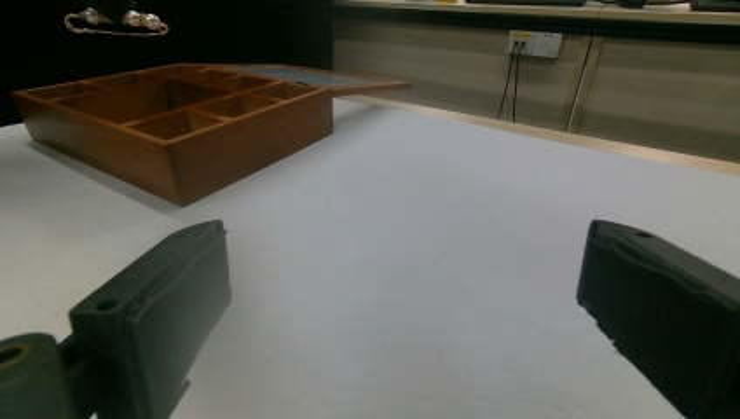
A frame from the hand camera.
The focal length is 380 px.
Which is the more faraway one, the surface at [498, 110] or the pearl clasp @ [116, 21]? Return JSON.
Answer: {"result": "surface at [498, 110]"}
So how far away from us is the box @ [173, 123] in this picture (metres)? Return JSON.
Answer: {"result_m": 0.328}
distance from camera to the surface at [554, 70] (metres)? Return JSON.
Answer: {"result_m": 1.333}
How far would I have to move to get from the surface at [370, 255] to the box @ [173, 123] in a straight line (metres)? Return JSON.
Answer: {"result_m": 0.220}
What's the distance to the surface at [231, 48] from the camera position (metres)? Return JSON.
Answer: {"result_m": 1.085}
